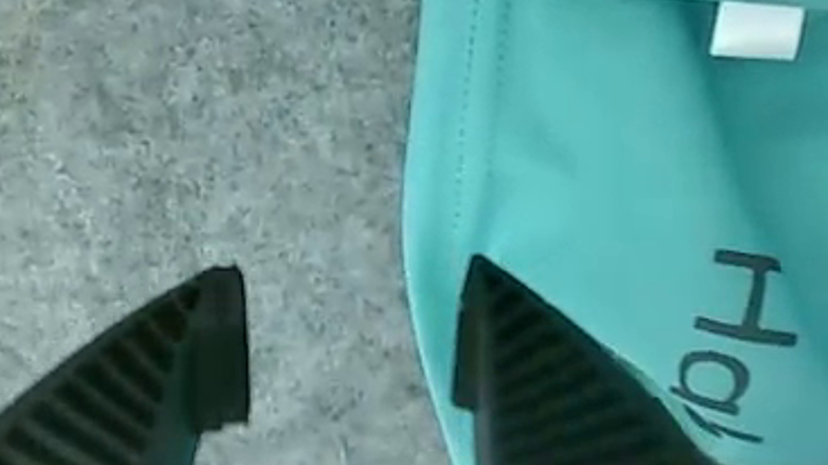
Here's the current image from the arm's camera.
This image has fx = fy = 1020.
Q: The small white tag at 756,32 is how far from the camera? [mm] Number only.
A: 192
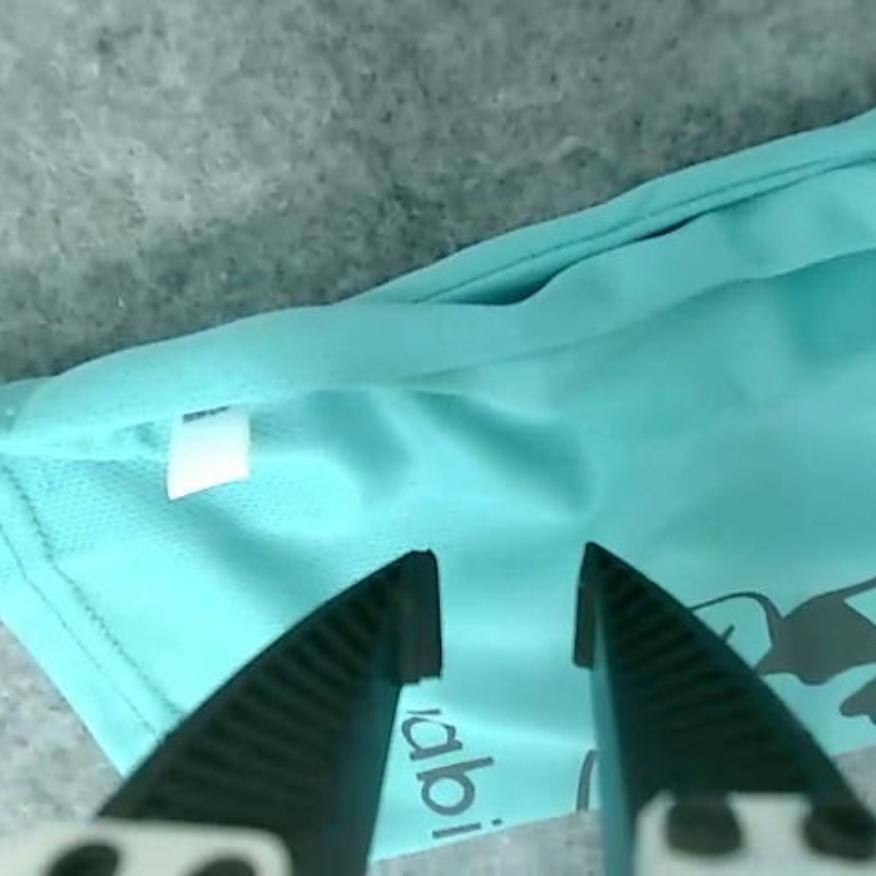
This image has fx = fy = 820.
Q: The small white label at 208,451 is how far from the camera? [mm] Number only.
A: 122
